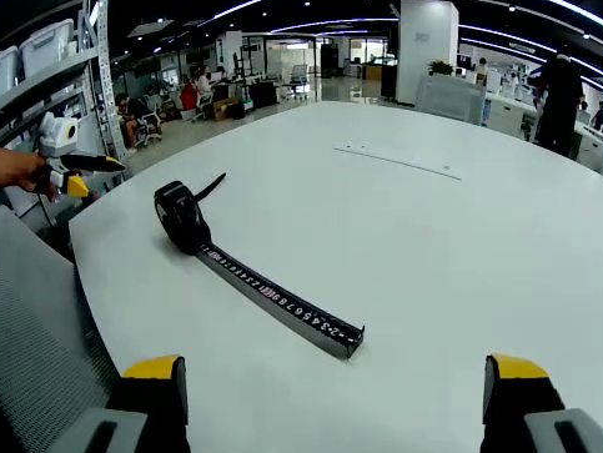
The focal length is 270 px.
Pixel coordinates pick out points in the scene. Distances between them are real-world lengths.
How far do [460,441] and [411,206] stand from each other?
33.0cm

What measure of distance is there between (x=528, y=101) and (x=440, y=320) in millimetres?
4602

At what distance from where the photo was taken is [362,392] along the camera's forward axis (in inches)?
6.95

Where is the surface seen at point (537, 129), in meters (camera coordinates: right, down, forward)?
(2.483, -1.109, 1.840)

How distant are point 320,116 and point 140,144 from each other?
397.2 cm

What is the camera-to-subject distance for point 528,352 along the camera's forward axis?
0.163 m

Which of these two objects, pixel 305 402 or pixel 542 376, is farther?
pixel 305 402

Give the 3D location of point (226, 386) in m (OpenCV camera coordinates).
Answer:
(-0.069, 0.135, 0.191)

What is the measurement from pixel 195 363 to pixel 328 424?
0.132m

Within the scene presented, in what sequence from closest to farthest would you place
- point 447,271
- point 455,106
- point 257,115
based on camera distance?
point 447,271
point 455,106
point 257,115

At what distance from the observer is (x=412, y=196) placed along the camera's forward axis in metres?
0.407

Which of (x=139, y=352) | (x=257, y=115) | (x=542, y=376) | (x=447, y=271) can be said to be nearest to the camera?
(x=542, y=376)

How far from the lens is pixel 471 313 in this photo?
217mm

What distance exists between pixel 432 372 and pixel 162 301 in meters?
0.293

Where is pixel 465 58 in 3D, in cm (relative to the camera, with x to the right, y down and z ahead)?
(375.0, -417.2, 448.2)

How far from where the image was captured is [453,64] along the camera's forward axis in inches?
156.50

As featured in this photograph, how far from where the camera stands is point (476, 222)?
1.094 ft

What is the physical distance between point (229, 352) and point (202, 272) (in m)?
0.120

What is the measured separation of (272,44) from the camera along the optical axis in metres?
5.211

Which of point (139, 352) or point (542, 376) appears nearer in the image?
point (542, 376)

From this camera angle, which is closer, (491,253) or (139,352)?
(139,352)

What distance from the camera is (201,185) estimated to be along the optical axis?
1.691ft

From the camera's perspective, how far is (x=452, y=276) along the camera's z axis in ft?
0.854
